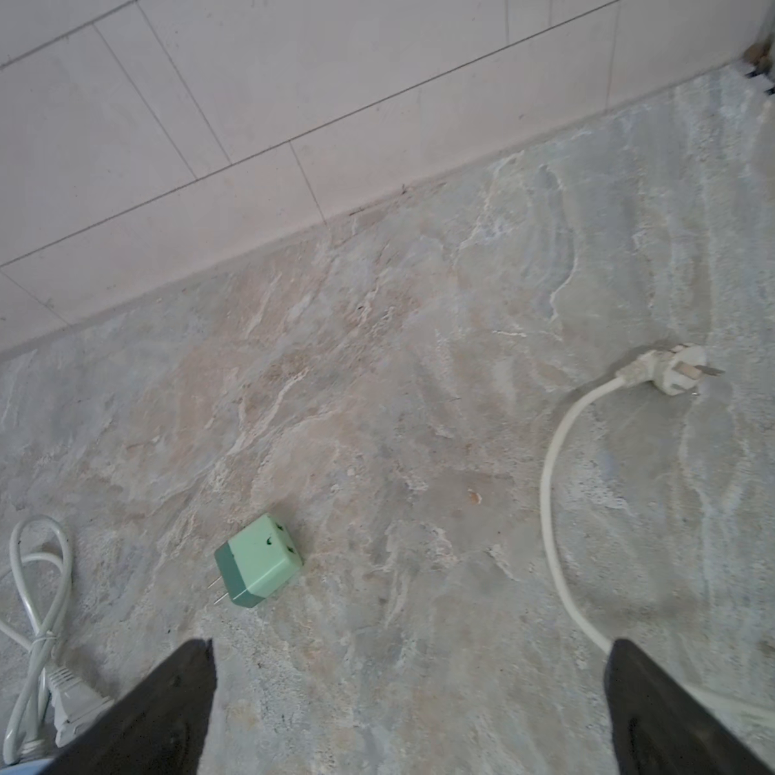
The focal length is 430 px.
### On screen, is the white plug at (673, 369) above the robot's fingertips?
Yes

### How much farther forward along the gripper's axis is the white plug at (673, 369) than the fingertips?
19.3 centimeters

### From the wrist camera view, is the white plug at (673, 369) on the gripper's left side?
No

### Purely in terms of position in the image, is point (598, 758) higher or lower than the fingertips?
Lower

